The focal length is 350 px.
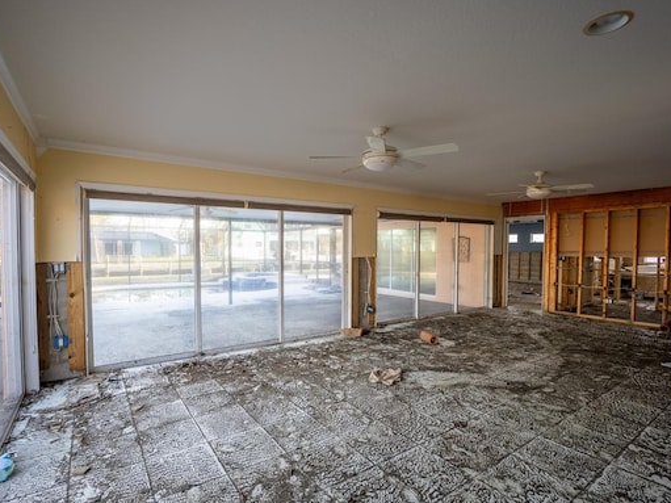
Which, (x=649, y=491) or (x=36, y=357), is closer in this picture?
(x=649, y=491)

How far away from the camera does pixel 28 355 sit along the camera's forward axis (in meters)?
3.27

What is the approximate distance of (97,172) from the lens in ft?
12.5

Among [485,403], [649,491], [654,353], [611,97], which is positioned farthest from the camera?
[654,353]

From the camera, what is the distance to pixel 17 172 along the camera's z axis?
106 inches

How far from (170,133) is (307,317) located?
178 inches

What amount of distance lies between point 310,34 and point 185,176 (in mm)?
3052

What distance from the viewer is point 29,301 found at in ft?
10.7

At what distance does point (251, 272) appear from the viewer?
5.67 m

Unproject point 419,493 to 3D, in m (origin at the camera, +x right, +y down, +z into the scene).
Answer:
(0.49, 1.45, 2.14)

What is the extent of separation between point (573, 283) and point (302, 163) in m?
7.11

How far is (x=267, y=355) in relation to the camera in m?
4.69

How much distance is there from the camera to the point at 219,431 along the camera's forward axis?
272cm

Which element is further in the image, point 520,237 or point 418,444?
point 520,237

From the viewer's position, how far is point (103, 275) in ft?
13.6

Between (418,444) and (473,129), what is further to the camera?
(473,129)

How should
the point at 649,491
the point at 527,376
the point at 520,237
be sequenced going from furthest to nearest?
the point at 520,237
the point at 527,376
the point at 649,491

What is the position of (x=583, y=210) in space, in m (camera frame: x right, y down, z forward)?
(5.15, -0.84, 7.86)

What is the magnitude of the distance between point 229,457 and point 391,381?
1984mm

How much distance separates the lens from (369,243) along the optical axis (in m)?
6.39

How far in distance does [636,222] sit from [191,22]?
842 centimetres

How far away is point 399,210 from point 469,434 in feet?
15.3

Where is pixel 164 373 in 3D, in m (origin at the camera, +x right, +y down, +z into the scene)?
(-1.99, 1.42, 3.89)
